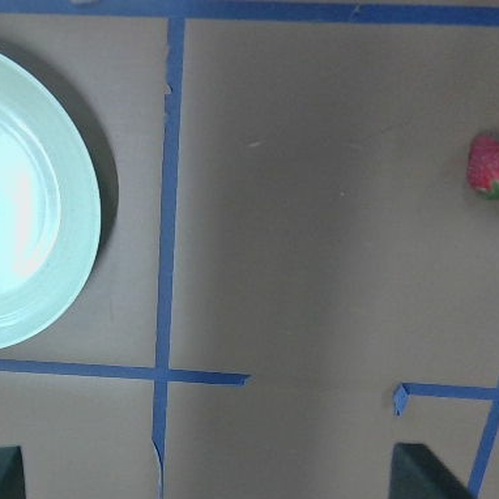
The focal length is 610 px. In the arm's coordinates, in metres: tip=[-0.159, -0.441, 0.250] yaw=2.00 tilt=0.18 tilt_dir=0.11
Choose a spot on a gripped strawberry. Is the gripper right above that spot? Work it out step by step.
Gripped strawberry: at (498, 169)
Spot straight below the gripper: (209, 226)
Error right in the image: about 0.160 m
Error up in the image: about 0.039 m
Image right, in the arm's axes = (cos(yaw), sin(yaw)) = (cos(2.00), sin(2.00)) = (-0.416, 0.909)
Image up, in the arm's axes = (-sin(yaw), cos(yaw)) = (-0.909, -0.416)
Move = error right * image right + error up * image up = 0.160 * (-0.416, 0.909) + 0.039 * (-0.909, -0.416) = (-0.102, 0.129) m
Goal = tip + move = (-0.159, -0.441) + (-0.102, 0.129) = (-0.261, -0.312) m
Length of the move = sqrt((-0.102)^2 + 0.129^2) = 0.164 m
Lined up (within 0.02 m)? 0.164 >= 0.02, so no
